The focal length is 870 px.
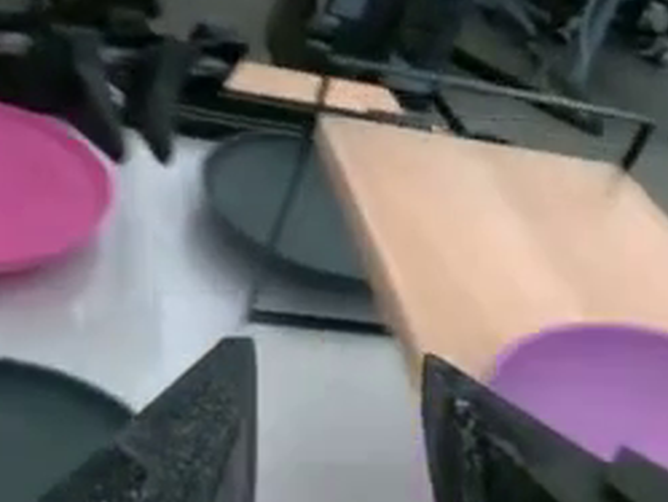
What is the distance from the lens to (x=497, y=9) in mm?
3766

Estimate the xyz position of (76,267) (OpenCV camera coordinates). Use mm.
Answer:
(-157, 10, 516)

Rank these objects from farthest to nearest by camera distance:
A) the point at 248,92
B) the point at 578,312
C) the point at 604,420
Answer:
the point at 248,92 > the point at 578,312 > the point at 604,420

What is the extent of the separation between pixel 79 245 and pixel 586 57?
3.316 meters

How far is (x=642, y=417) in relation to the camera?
0.325m

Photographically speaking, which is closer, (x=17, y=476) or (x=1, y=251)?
(x=17, y=476)

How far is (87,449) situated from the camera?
402 millimetres

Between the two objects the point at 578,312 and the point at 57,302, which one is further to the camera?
the point at 57,302

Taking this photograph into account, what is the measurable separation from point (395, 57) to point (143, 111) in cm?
274.2

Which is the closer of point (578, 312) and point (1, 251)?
point (578, 312)

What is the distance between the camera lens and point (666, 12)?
3891mm

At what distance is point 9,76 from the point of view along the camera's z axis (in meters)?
0.629

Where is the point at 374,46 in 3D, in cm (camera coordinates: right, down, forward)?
(13.0, -69.6, 296.7)

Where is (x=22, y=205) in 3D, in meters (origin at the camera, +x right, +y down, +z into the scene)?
(-0.201, -0.029, 0.540)

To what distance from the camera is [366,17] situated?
2908 mm

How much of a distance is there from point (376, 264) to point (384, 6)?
8.756 ft

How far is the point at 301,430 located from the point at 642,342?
20.0 centimetres

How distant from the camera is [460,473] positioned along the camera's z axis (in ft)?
0.300

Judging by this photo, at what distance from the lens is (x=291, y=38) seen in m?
2.986

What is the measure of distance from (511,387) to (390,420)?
0.696 feet

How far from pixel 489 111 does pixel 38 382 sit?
9.563 ft

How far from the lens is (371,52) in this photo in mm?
2980

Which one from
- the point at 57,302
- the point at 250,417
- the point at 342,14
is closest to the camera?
the point at 250,417
